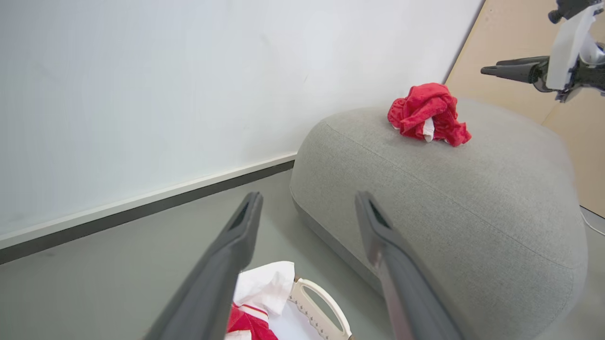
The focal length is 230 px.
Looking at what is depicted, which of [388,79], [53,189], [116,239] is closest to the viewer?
[53,189]

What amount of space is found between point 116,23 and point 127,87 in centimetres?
10.9

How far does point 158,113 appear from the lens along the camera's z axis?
1.637 ft

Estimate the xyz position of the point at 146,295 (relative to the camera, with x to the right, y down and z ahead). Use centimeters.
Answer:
(-32.7, 24.1, 46.3)

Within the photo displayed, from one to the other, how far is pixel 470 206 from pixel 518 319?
0.179 m

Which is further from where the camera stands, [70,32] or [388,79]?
[388,79]

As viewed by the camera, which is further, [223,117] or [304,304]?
[223,117]

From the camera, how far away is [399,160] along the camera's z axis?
437mm

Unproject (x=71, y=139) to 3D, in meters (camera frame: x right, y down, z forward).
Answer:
(-0.440, -0.075, 0.415)

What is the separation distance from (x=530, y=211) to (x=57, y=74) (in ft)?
2.618

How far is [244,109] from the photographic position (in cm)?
64.5

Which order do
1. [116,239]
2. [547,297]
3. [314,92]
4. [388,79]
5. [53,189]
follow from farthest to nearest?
1. [388,79]
2. [314,92]
3. [116,239]
4. [53,189]
5. [547,297]

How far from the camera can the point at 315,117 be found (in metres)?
0.871

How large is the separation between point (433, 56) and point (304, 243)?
1.273 m

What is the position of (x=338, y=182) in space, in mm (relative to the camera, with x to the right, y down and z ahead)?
(72, 6, 495)

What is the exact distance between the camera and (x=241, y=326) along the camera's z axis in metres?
0.370

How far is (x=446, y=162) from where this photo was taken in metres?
0.423

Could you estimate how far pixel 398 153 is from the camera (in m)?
0.446

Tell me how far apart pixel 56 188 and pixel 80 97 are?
0.196 metres

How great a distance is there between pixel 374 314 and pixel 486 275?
0.878 ft

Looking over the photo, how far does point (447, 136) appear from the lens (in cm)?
45.7

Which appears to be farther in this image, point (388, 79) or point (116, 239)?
point (388, 79)

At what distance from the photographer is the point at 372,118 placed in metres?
0.543
